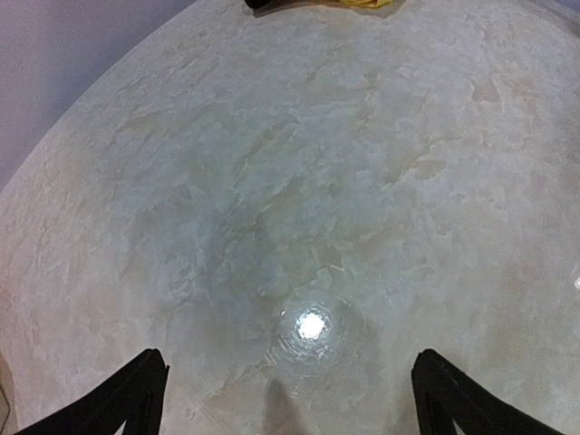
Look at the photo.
- the spot at (90,355) camera depth (millimetres): 202
- the spot at (171,81) camera depth (millimetres): 340
- the spot at (453,315) camera depth (millimetres): 160
- the spot at (449,265) camera depth (millimetres): 174
- the spot at (439,150) camera depth (millimetres): 212
